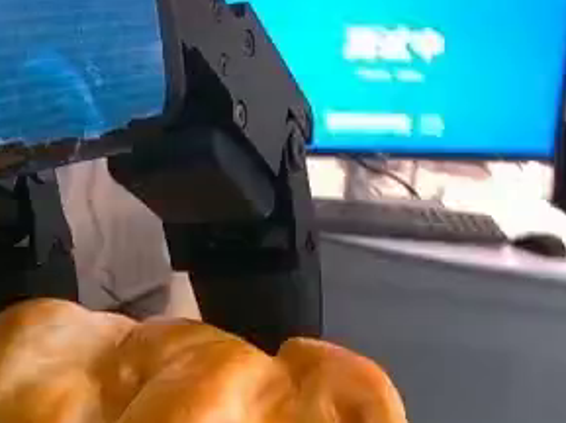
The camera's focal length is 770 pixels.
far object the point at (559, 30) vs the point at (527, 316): the point at (559, 30)
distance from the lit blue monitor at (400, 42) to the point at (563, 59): 24.4 cm
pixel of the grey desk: (476, 339)
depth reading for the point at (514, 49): 118.0 cm
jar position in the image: not in this picture
